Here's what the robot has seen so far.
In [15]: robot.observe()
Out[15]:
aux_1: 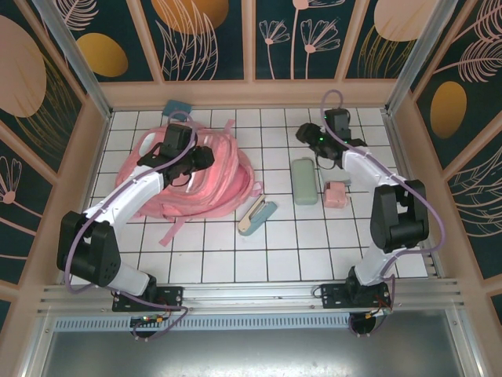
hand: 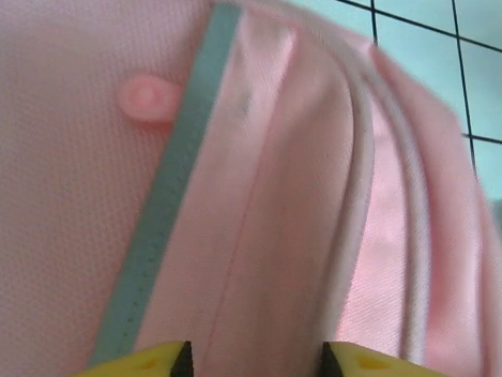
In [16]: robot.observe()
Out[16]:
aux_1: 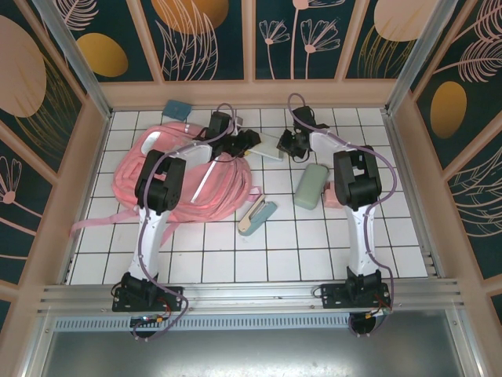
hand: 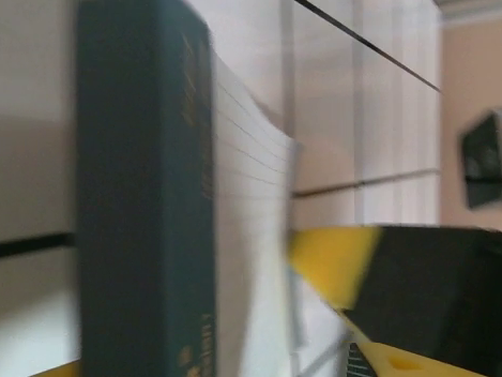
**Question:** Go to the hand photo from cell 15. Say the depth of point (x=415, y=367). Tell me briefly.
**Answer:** 3.0 inches from the camera.

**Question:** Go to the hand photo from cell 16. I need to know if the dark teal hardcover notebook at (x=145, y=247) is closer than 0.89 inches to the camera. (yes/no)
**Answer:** no

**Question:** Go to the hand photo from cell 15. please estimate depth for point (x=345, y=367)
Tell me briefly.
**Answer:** It's 3.0 inches away.

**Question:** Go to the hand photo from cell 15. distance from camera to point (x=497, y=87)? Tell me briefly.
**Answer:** Somewhere near 16.3 inches.

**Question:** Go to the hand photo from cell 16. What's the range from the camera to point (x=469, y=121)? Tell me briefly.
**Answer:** The camera is 23.1 inches from point (x=469, y=121).

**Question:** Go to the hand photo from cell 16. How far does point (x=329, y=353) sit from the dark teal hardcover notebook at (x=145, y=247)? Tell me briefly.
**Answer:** Just about 9.7 inches.

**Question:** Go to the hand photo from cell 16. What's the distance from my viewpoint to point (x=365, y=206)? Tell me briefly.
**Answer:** Roughly 12.2 inches from the viewpoint.

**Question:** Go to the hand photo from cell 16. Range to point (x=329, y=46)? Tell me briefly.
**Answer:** I'd say 10.0 inches.

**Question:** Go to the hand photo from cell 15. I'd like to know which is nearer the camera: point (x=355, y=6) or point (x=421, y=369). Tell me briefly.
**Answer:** Point (x=421, y=369).

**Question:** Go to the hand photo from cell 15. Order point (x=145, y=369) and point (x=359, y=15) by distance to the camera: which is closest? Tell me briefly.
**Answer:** Point (x=145, y=369) is nearer the lens.

